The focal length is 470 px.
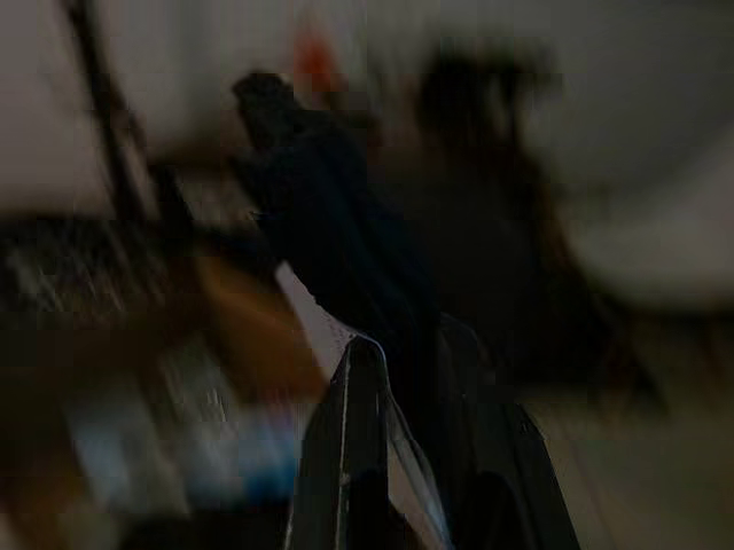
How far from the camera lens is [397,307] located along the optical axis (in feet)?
0.299

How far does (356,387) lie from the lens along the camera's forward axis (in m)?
0.083

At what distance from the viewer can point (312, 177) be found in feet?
0.298

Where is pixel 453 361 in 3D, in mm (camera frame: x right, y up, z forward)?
(16, -16, 84)

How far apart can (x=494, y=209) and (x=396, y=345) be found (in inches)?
31.79

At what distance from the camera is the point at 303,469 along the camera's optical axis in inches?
2.81

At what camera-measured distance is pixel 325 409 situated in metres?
0.079

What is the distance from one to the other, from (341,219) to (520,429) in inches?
1.93

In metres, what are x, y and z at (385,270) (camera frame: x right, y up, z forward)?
(0.004, 0.000, 0.090)

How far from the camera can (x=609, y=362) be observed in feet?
2.866

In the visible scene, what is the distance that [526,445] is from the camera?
7.1 centimetres

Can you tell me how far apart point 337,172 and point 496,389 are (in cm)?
4.9

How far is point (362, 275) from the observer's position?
0.091 m

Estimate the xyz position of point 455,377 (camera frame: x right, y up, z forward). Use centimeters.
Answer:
(1.5, -1.9, 8.1)

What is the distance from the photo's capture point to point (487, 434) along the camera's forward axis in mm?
72
